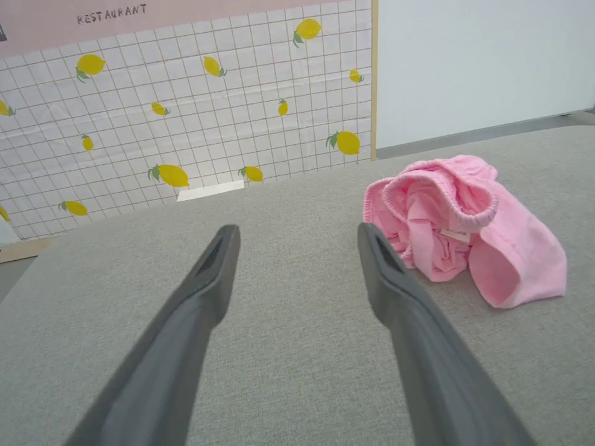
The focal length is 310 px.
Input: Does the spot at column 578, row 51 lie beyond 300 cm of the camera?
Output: No
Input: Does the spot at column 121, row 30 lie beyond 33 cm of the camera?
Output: Yes
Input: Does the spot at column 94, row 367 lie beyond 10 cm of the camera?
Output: Yes
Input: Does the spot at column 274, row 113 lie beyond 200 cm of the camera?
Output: No
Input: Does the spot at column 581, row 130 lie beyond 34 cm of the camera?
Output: Yes
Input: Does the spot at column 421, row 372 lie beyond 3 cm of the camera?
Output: Yes
